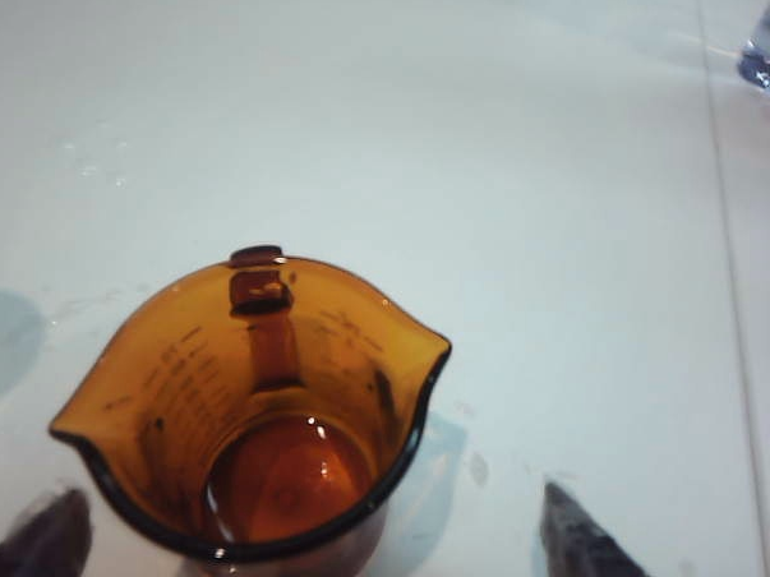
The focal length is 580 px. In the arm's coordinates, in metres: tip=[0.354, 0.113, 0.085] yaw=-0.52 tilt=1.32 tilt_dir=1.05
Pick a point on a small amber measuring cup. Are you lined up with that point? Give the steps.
Small amber measuring cup: pixel (258, 398)
Where the gripper would land if it went straight down: below the image
Error right in the image ~ -0.020 m
Error up in the image ~ 0.041 m
Image right, in the arm's axes = (cos(yaw), sin(yaw)) = (cos(-0.52), sin(-0.52)) = (0.868, -0.497)
Image up, in the arm's axes = (-sin(yaw), cos(yaw)) = (0.497, 0.868)
Move = error right * image right + error up * image up = -0.020 * (0.868, -0.497) + 0.041 * (0.497, 0.868) = (0.003, 0.046) m
Goal = tip + move = (0.354, 0.113) + (0.003, 0.046) = (0.357, 0.159) m
Distance to move = sqrt(0.003**2 + 0.046**2) = 0.046 m
Lined up (within 0.02 m)? 0.046 >= 0.02, so no
